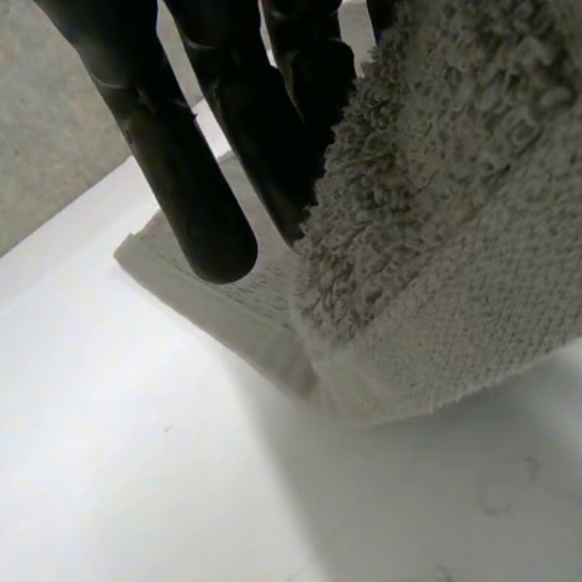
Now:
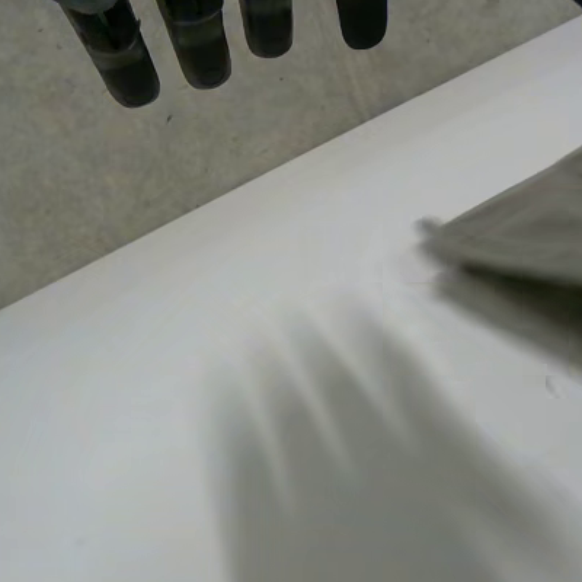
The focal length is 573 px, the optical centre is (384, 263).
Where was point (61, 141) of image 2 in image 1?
[11, 71]
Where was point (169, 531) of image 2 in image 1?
[258, 398]
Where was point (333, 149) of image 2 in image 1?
hidden
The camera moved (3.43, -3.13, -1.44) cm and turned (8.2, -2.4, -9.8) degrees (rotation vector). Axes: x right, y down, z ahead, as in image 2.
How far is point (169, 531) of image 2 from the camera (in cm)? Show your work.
In image 1: (258, 398)
Lens distortion: small
With the camera's turn undone = (258, 398) rotated by (-8.2, 2.4, 9.8) degrees = (249, 463)
Parallax in x = 249 - 169 = 80 px
Pixels from centre = 249 - 384 = -135 px
Depth = (focal length * move right - pixels from centre * move ahead) / parallax = (573 * 3.43 - (-135) * (-1.44)) / 80 = (1965.39 - 194.4) / 80 = 1770.99 / 80 = 22.1 cm
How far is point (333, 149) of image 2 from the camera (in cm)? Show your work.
In image 1: hidden, so can't triangulate
Depth by eye ≈ 64.2 cm
